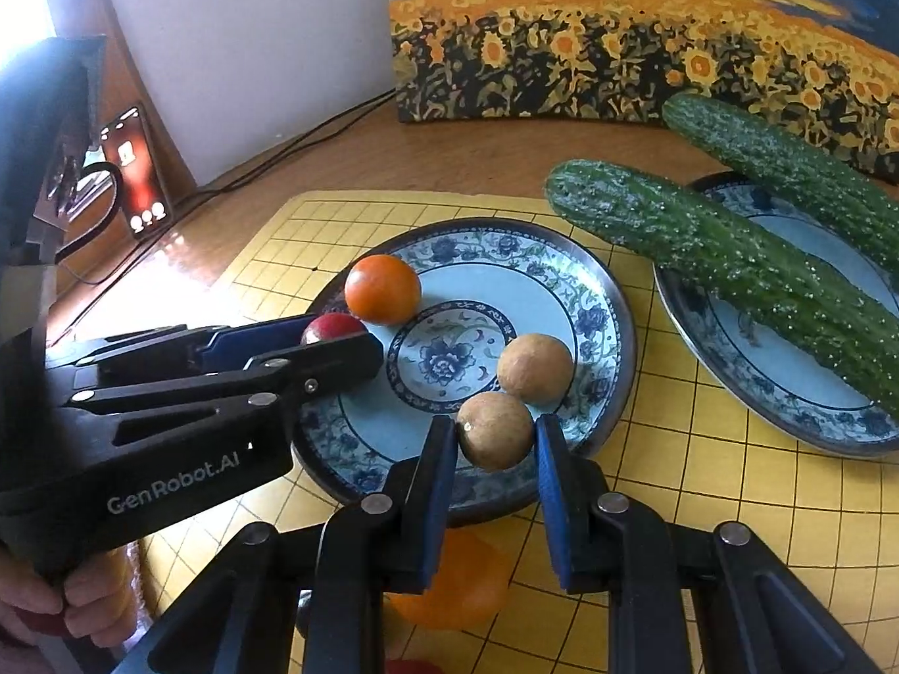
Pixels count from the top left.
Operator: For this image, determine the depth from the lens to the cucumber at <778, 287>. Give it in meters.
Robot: ~0.111 meters
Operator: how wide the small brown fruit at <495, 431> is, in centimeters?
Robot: ~2.1 centimeters
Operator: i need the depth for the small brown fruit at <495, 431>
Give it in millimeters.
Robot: ~110 millimeters
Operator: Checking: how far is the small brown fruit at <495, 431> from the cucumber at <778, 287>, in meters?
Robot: ~0.103 meters
